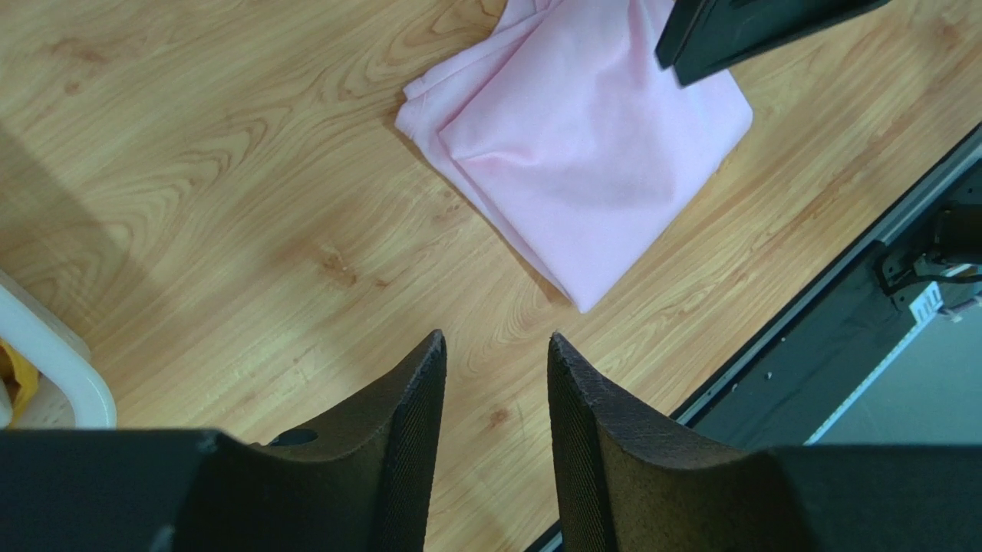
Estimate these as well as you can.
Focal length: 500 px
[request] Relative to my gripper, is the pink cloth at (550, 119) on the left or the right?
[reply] Hmm, right.
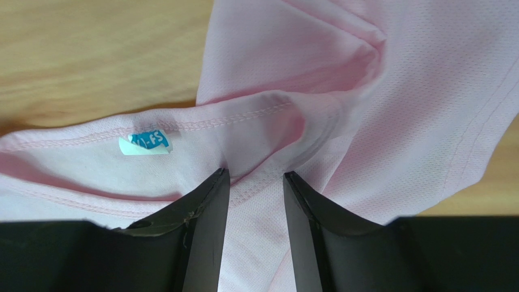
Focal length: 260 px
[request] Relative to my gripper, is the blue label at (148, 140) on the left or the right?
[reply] Hmm, left.
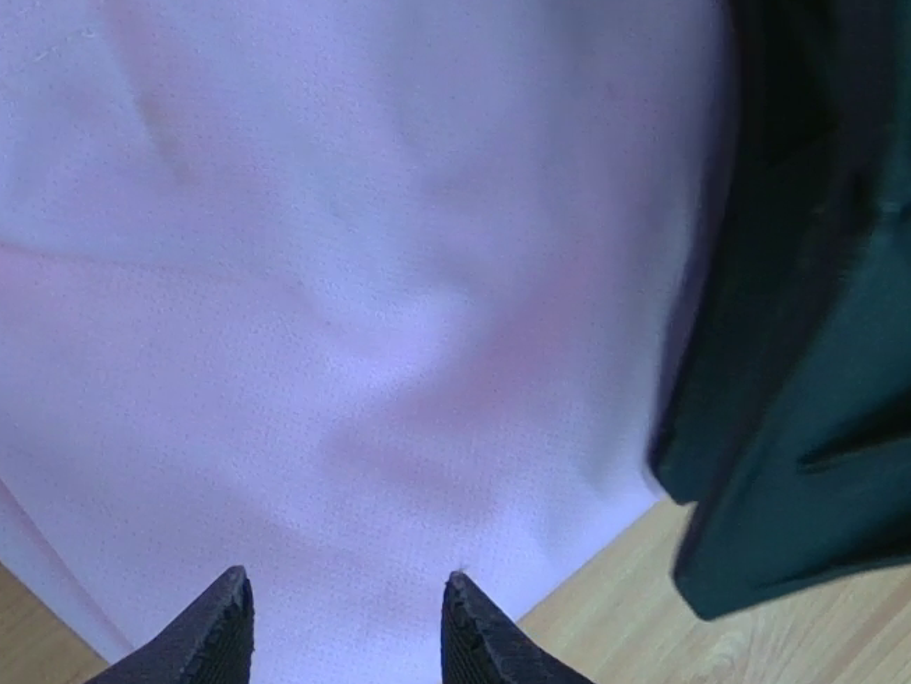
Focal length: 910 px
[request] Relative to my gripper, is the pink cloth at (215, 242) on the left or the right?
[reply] Hmm, left.
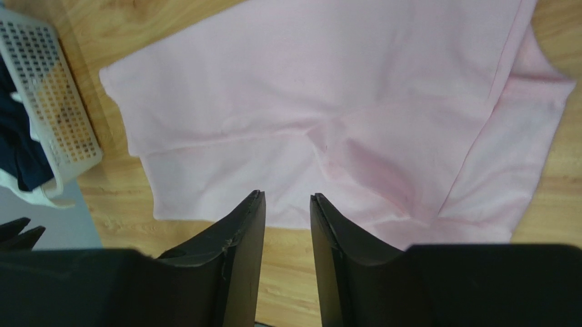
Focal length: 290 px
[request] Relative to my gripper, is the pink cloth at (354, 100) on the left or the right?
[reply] Hmm, right.
